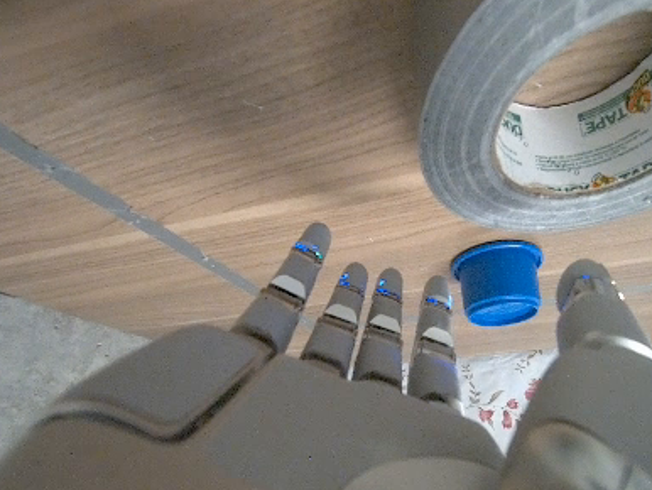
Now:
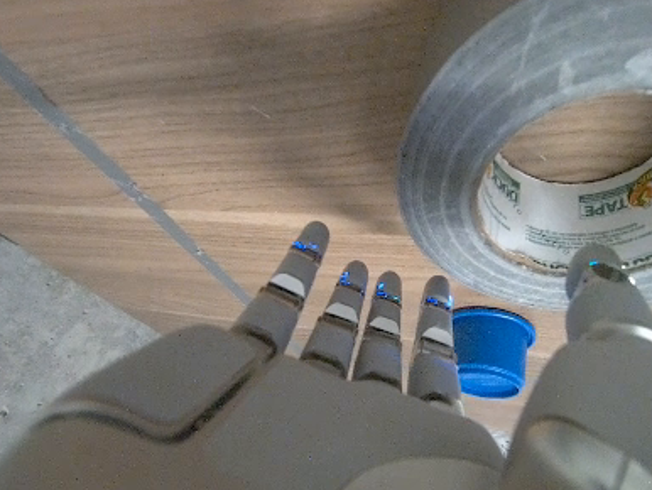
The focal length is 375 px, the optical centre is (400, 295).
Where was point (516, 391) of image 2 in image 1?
[532, 312]
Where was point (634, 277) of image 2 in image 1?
[645, 181]
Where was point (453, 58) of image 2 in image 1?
[474, 18]
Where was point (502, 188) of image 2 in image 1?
[507, 125]
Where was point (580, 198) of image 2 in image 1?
[579, 117]
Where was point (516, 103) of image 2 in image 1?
[533, 47]
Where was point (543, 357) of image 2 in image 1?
[552, 275]
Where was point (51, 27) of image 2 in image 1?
[21, 68]
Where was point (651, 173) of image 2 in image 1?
[645, 77]
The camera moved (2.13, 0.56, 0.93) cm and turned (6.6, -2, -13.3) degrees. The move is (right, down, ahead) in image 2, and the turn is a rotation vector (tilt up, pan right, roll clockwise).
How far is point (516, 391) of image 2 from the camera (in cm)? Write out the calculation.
In image 1: (532, 312)
Lens distortion: small, but non-square pixels can throw off triangulation
Estimated depth ≈ 30.8 cm
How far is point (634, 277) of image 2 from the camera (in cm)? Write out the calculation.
In image 1: (645, 181)
Lens distortion: small, but non-square pixels can throw off triangulation
Estimated depth ≈ 14.4 cm
